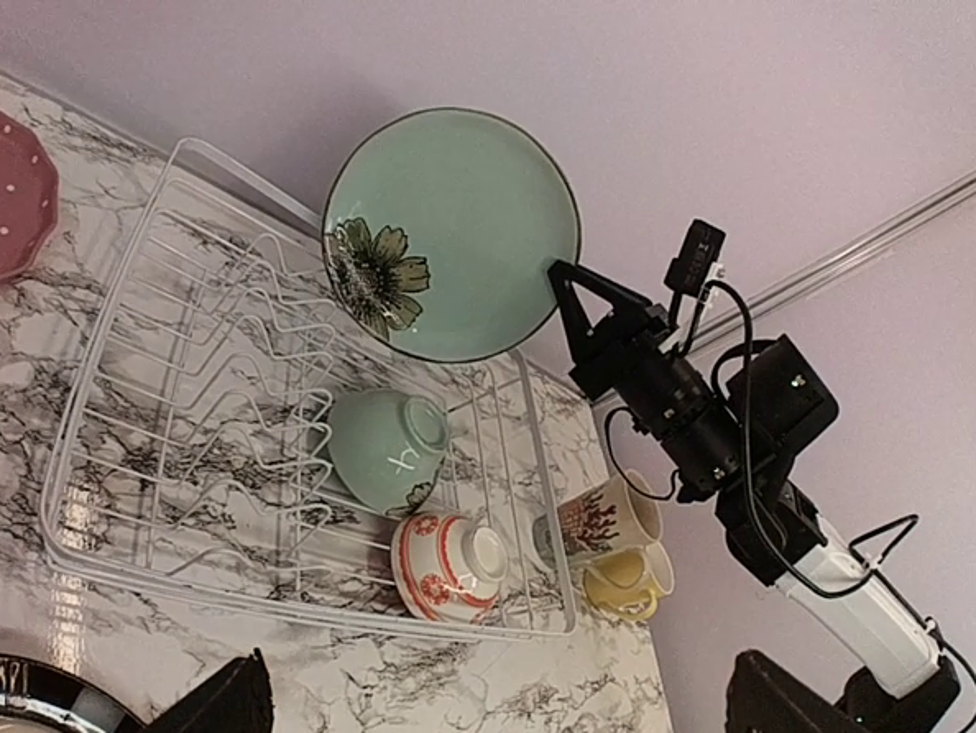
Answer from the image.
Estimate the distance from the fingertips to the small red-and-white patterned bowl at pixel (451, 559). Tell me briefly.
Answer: Something like 13.4 inches.
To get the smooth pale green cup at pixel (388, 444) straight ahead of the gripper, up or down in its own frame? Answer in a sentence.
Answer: The gripper should go down.
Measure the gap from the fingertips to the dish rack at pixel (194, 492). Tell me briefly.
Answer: About 13.0 inches straight-line.
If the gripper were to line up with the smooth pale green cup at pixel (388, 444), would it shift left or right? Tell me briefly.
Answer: My answer: left.
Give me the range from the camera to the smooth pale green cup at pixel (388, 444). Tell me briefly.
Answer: 17.2 inches, roughly.
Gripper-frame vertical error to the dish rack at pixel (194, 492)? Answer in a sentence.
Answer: It's 4.5 inches down in the gripper's frame.
